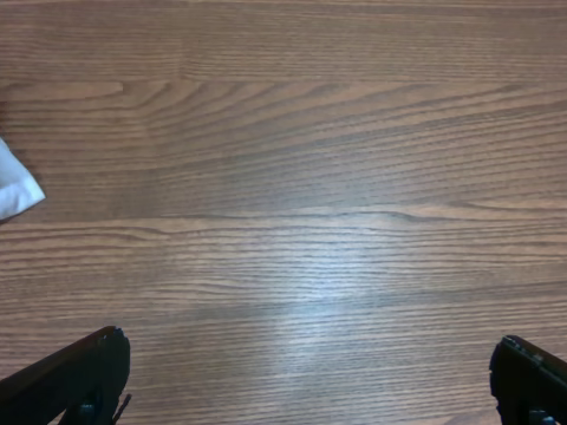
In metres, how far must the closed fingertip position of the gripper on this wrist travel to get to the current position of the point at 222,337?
0.20

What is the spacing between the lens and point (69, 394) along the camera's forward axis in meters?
0.08

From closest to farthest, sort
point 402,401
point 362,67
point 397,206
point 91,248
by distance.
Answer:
1. point 402,401
2. point 91,248
3. point 397,206
4. point 362,67

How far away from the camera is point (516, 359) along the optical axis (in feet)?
0.27

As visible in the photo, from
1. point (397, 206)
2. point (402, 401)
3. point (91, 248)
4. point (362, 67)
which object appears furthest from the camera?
point (362, 67)

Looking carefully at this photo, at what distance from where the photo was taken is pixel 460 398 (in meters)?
0.27

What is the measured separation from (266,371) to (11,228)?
0.700ft

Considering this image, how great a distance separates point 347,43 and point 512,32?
179mm

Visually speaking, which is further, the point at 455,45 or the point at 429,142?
the point at 455,45

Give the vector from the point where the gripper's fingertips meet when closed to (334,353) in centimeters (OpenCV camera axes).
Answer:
(3.1, 6.9, 18.3)

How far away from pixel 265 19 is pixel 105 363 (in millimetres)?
352

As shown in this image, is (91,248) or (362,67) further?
(362,67)

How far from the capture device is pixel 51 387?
0.234 feet

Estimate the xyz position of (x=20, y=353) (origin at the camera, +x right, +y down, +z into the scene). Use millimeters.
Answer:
(-176, 95, 270)

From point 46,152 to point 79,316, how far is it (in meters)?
0.13

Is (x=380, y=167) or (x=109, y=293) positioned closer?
(x=109, y=293)

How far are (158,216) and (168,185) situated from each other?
0.03m

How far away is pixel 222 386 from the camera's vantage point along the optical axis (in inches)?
10.57

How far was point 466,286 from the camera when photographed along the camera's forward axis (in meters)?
0.30

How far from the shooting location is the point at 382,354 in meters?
0.28

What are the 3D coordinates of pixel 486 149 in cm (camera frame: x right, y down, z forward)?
(18.5, -5.8, 33.6)

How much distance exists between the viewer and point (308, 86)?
345 millimetres

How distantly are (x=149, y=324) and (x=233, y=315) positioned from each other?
0.06 metres

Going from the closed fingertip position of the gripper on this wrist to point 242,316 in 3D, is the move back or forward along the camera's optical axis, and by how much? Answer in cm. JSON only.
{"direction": "forward", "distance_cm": 18.8}

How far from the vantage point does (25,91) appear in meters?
0.33

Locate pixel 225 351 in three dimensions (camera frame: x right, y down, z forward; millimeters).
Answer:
(-41, 99, 276)

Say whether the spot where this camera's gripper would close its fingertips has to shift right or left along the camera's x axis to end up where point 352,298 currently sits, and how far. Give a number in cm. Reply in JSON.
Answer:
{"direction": "right", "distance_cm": 4.7}
